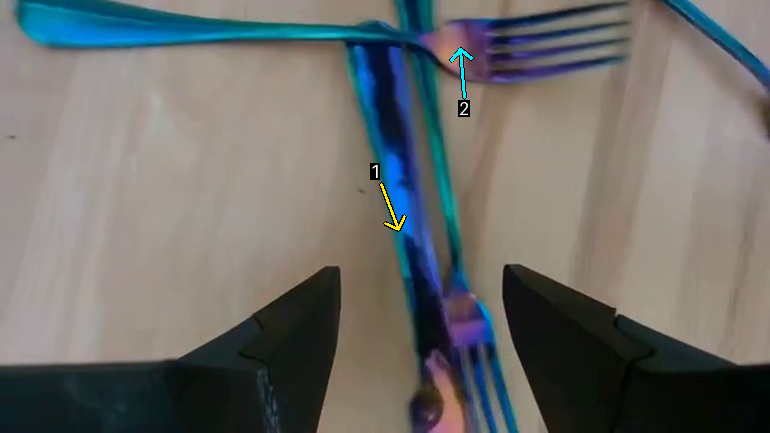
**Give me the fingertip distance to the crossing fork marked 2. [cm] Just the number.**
9.3

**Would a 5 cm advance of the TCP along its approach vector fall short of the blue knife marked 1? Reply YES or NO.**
NO

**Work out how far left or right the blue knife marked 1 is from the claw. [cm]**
0.6 to the left

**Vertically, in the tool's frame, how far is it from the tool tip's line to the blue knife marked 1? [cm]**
0.5 up

